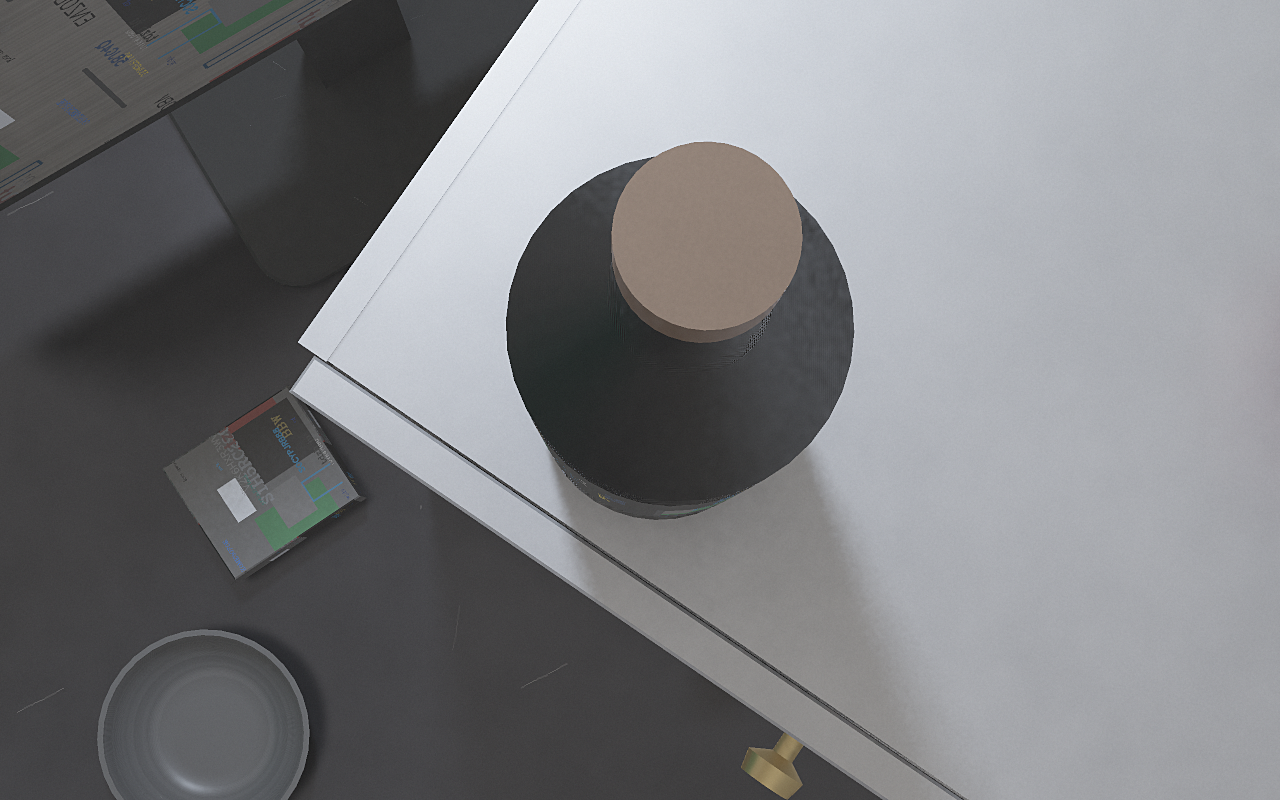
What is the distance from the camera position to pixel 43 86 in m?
0.799

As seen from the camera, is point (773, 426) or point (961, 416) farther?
point (961, 416)

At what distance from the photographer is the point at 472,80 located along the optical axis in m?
1.050

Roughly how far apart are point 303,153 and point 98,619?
280mm

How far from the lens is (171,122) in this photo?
1055 mm

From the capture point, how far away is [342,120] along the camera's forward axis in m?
1.047

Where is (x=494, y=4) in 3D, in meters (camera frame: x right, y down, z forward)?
(-0.081, -0.221, 1.054)

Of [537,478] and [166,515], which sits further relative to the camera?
[166,515]

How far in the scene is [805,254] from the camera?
38.8 cm

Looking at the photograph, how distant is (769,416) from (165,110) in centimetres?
60.1

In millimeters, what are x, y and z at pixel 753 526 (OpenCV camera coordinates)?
(36, 40, 593)

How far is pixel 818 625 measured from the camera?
1.936ft

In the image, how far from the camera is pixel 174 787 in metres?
1.017

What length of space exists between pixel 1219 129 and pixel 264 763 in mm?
636

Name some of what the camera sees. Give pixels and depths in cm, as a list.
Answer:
- bottle [679,330]: 30.0 cm
- box [264,483]: 101.1 cm

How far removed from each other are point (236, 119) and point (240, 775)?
1.182ft

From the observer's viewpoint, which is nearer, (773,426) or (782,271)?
(782,271)

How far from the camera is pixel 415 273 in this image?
0.598 metres
